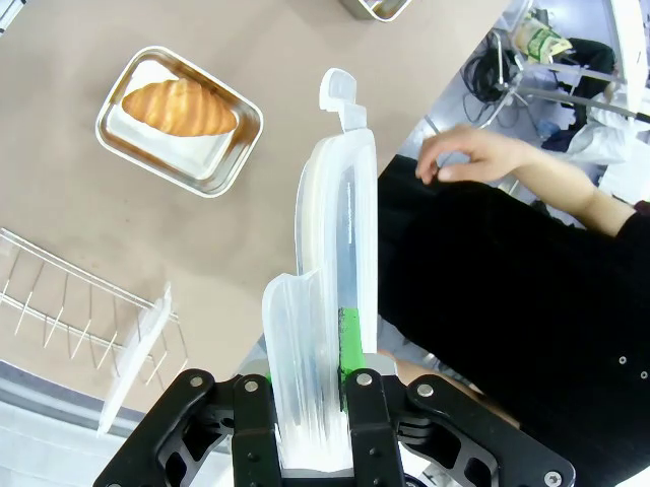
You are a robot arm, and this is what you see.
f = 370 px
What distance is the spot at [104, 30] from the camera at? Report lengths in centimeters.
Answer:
31.9 cm.
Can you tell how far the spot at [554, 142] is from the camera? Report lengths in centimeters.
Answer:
228.0 cm.
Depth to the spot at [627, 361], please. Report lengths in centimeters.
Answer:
34.5 cm.
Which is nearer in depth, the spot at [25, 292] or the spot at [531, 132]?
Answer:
The spot at [25, 292].
